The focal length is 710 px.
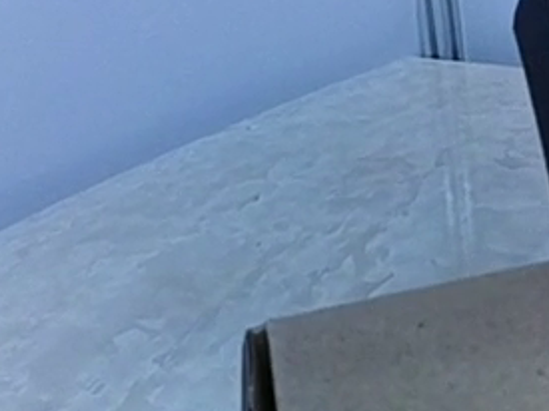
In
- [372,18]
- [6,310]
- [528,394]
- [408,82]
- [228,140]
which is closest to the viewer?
[528,394]

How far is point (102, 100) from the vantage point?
48.9 centimetres

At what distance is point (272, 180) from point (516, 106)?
0.582 feet

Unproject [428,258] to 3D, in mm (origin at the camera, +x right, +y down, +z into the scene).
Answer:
(65, 22, 293)

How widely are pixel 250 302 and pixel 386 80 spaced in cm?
32.9

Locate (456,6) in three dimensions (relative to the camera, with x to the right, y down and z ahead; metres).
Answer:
(0.173, -0.198, 0.660)

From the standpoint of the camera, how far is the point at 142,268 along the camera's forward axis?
1.123ft

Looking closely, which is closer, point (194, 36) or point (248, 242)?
point (248, 242)

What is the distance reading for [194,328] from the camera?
0.283m

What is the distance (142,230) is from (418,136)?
0.178 meters

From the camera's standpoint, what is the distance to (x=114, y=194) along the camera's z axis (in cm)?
44.9

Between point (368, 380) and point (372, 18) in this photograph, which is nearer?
point (368, 380)

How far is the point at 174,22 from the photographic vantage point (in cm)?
51.1

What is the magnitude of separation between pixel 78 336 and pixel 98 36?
0.251 metres

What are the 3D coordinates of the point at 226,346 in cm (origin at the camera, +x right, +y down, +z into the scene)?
(-1.9, 5.3, 26.5)

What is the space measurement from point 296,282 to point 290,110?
26.5 centimetres

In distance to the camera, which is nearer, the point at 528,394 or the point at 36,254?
the point at 528,394

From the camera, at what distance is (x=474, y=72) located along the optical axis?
547 millimetres

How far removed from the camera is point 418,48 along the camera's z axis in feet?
2.203

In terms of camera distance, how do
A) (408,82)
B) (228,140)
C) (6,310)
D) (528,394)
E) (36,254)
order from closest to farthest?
(528,394) < (6,310) < (36,254) < (228,140) < (408,82)

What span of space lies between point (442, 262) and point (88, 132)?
29.5 centimetres

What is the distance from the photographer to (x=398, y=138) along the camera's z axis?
0.437 m

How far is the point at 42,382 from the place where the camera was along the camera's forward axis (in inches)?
10.57
